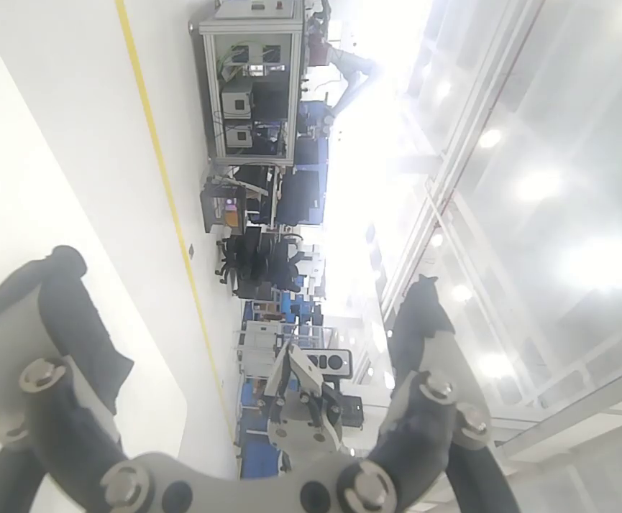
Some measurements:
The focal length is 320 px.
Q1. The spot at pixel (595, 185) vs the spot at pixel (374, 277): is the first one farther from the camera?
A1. No.

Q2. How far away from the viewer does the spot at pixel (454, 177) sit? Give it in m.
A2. Roughly 6.15 m from the viewpoint.

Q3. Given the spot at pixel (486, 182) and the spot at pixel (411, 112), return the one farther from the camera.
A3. The spot at pixel (411, 112), by depth.

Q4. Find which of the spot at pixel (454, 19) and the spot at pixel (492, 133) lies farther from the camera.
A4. The spot at pixel (454, 19) is deeper.

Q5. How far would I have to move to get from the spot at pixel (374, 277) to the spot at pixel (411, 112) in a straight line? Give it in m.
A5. 3.42 m or so.

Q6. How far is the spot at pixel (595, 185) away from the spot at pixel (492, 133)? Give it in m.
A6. It's about 2.02 m.

